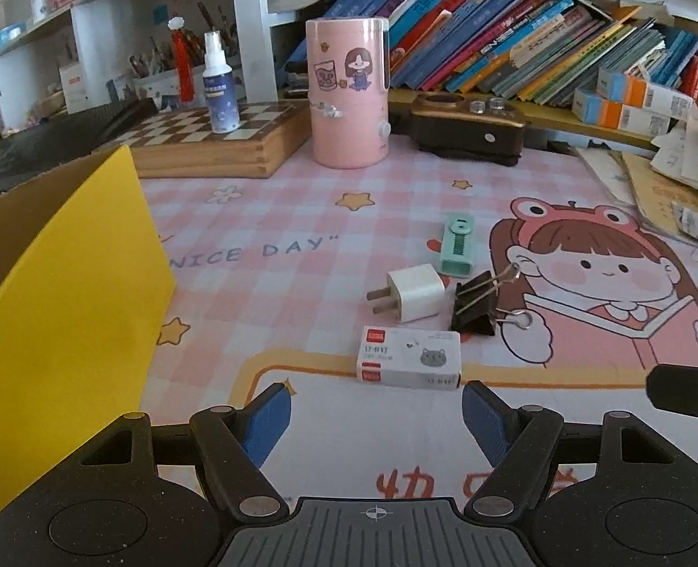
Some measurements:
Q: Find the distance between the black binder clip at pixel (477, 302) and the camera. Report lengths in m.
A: Roughly 0.232 m
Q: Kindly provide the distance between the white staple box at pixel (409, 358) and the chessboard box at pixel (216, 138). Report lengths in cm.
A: Roughly 32.5 cm
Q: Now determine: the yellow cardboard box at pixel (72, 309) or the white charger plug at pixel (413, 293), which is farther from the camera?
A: The white charger plug
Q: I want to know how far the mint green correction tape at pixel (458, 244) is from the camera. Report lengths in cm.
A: Roughly 27.8 cm
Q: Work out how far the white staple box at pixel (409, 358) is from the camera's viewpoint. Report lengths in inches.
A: Roughly 8.1 in
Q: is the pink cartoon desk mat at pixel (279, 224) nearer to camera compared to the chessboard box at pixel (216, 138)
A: Yes
